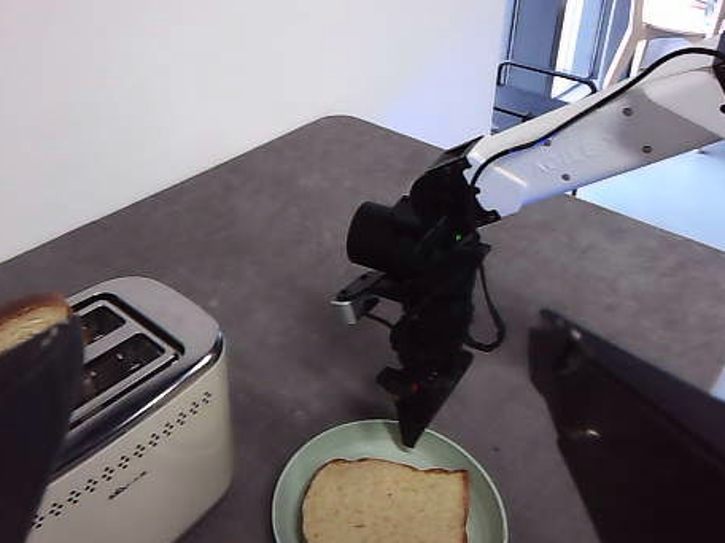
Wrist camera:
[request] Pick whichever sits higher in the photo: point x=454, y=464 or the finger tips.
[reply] The finger tips
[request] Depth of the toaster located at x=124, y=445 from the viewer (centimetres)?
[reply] 9.3 centimeters
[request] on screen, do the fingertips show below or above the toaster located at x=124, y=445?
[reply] Above
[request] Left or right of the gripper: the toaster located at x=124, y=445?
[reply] Left
